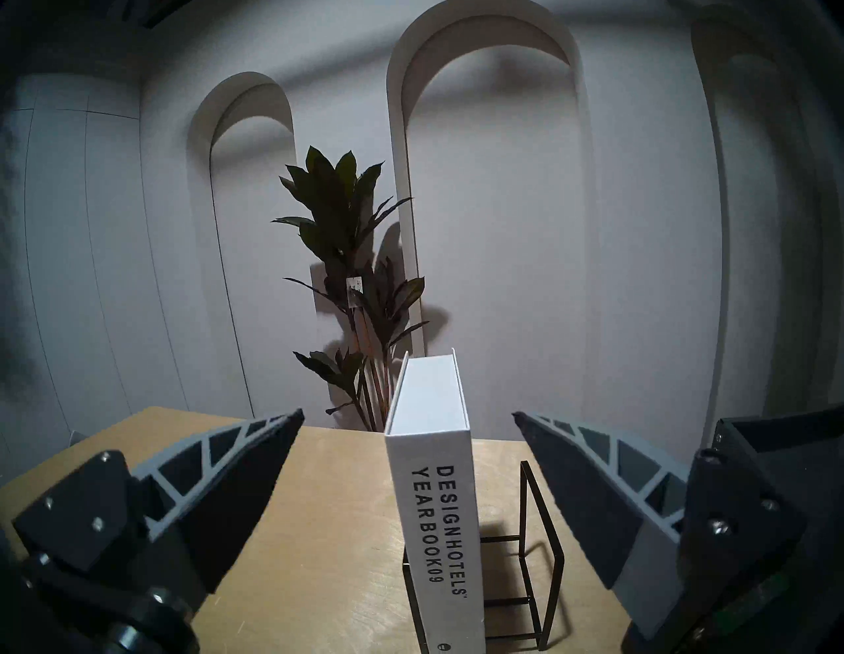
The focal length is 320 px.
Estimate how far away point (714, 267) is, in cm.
105.3
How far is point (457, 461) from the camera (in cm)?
16.7
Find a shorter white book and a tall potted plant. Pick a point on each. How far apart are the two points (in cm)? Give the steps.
Shorter white book: at (429, 441), depth ≈ 16.6 cm
Tall potted plant: at (364, 289), depth ≈ 137.3 cm
Difference in the image plane ≈ 30.9 cm
Depth difference = 137.3 − 16.6 = 120.7 cm
Total distance = √(difference in the image plane² + depth difference²) = √(30.9² + 120.7²) = 124.6 cm
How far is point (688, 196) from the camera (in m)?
1.033
